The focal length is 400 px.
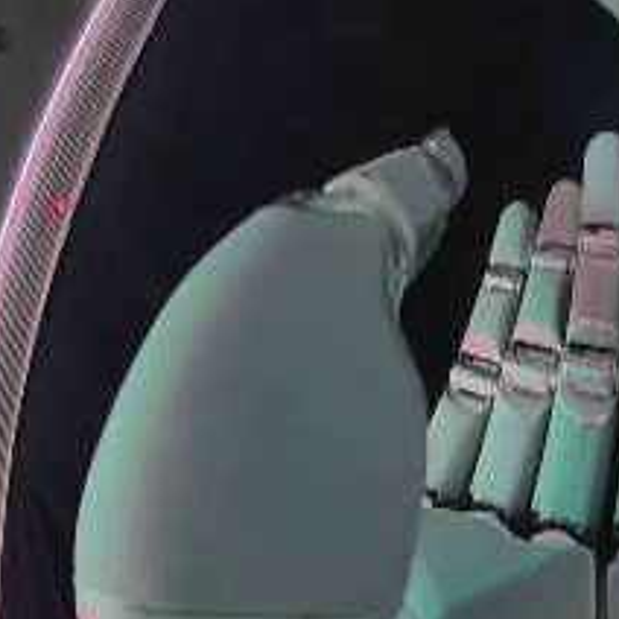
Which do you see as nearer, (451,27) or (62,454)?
(451,27)

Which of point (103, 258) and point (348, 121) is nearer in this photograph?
point (348, 121)

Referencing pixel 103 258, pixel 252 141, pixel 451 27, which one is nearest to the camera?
pixel 451 27

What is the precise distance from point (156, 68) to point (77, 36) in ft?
1.368

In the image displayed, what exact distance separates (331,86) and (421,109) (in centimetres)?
22.6

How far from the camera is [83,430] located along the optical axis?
3.362 feet

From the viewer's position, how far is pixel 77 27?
127.8cm

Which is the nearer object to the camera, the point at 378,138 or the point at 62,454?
the point at 378,138

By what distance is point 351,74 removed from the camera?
2.510 feet

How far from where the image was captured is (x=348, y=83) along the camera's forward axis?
76.4cm

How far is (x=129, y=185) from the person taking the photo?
1147 mm

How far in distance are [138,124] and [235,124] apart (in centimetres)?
50.0

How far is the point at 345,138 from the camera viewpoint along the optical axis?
2.424ft

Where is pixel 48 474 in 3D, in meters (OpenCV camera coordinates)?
(-0.859, 0.429, 1.115)

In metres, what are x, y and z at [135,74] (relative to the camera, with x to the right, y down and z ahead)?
(-0.688, -0.693, 1.342)

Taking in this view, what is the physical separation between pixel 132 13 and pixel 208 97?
750 mm

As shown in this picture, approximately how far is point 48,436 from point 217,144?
0.940m

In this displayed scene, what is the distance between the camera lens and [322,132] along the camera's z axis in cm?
77.4

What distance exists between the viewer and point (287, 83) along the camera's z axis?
0.863 meters

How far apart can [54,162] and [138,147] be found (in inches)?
16.58

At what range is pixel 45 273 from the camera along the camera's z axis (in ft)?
4.272

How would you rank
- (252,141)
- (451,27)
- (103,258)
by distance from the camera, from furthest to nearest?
1. (103,258)
2. (252,141)
3. (451,27)

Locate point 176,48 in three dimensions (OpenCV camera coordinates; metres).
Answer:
(-0.481, -0.699, 1.211)
